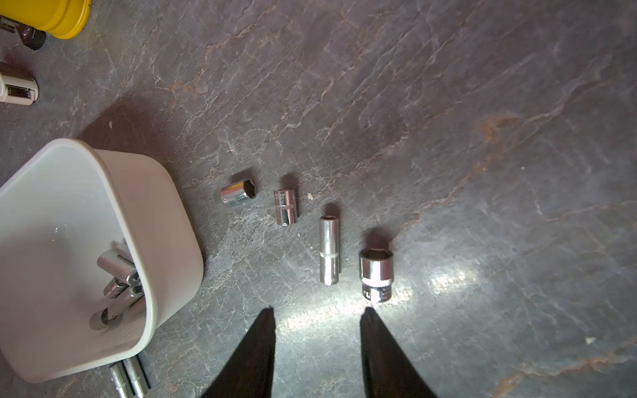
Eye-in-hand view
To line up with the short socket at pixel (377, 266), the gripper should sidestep right.
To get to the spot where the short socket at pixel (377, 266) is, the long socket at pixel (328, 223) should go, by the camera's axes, 3.1 cm to the right, 2.5 cm down and 1.6 cm back.
